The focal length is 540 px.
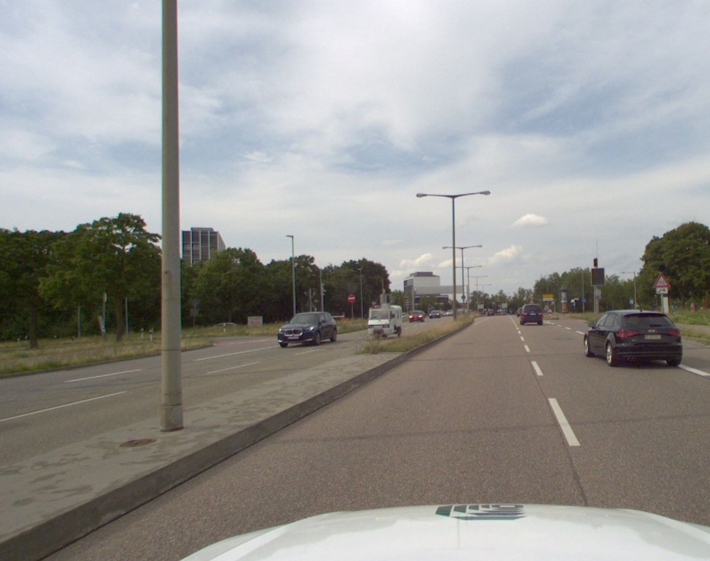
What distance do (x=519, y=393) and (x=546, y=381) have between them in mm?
1665

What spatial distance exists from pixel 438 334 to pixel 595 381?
46.1ft

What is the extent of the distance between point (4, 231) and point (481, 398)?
57318 millimetres

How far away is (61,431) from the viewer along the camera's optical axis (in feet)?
27.0

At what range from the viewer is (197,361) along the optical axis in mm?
21722

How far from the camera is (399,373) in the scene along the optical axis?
12152 millimetres

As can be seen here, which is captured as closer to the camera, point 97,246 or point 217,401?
point 217,401

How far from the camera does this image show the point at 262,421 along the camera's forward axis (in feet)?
21.8

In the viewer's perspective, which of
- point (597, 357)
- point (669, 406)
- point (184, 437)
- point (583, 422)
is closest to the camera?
point (184, 437)

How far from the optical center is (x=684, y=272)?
6867 centimetres

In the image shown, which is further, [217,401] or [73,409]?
[73,409]

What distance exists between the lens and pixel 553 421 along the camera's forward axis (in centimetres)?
657

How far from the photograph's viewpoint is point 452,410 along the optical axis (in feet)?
25.0

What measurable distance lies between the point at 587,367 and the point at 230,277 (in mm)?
77280

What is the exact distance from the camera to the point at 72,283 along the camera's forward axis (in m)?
47.7

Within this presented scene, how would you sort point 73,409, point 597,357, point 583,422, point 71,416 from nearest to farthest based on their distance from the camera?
point 583,422
point 71,416
point 73,409
point 597,357

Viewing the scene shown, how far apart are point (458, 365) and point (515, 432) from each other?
289 inches

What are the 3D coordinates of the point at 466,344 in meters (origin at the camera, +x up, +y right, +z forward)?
(-2.57, 4.64, 21.07)

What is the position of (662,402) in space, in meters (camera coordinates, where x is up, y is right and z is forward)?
(-1.87, 4.79, 7.44)

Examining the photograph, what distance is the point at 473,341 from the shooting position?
2307cm

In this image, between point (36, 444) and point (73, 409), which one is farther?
point (73, 409)

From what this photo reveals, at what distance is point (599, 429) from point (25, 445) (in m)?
6.97

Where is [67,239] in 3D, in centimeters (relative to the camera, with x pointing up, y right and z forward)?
(299, -2110, 4752)
